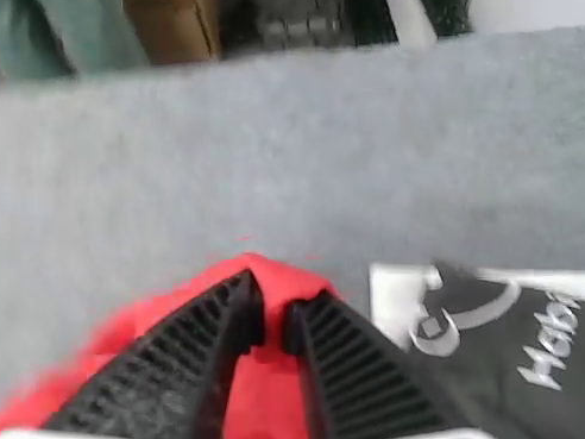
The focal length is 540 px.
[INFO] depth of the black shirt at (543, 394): 11.7 inches.
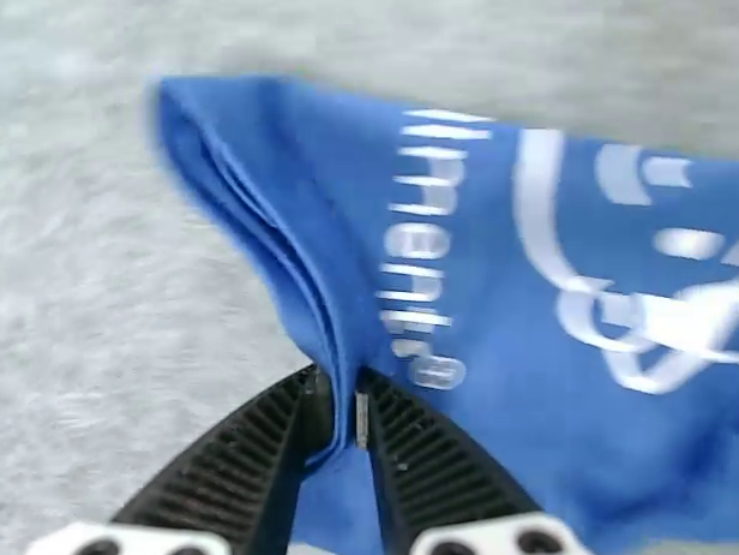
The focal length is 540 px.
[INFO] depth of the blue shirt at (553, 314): 6.1 inches.
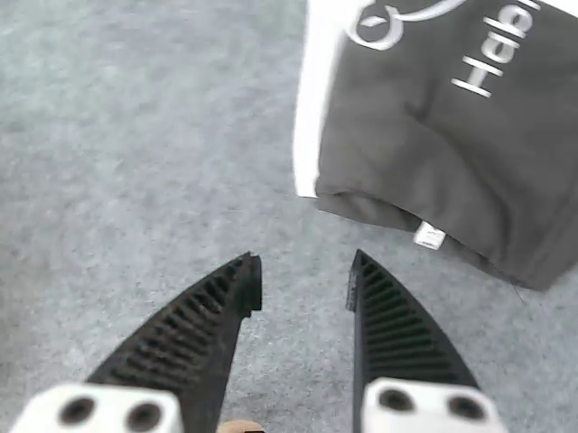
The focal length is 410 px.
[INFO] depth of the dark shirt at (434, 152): 8.9 inches.
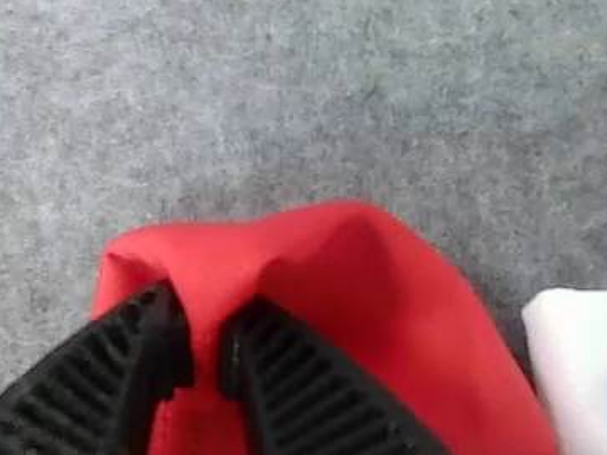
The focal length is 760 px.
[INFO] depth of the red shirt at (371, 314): 5.2 inches.
